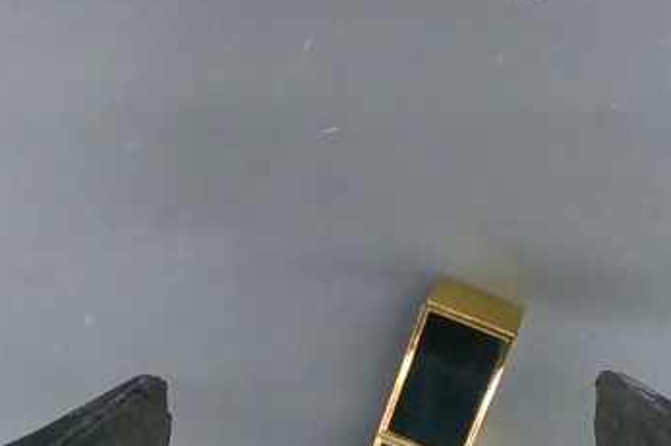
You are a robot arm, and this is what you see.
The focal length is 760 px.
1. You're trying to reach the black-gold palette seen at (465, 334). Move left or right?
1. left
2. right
2. right
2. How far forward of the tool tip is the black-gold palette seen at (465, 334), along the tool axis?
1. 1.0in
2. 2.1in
1. 1.0in
